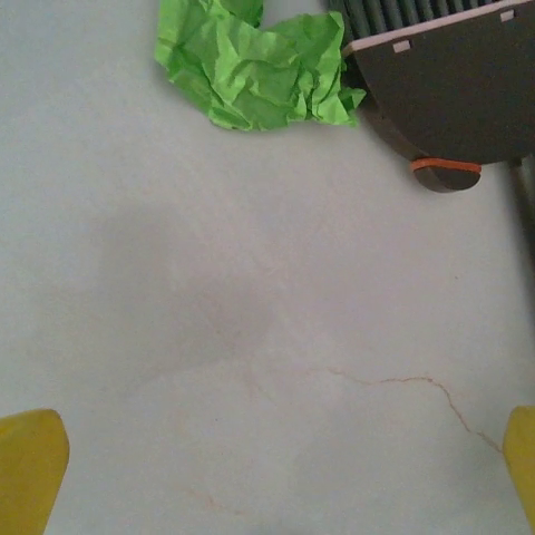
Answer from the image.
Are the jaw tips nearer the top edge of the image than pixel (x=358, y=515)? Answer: Yes.
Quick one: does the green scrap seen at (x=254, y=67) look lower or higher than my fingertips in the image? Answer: In the image, the green scrap seen at (x=254, y=67) appears higher than the fingertips.
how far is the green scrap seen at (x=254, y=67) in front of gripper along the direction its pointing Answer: Close to 10.0cm.
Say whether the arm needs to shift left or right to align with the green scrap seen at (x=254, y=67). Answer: Hmm, left.
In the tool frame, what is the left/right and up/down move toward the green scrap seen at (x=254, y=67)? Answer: Go 1.0cm to the left and 6.9cm up.
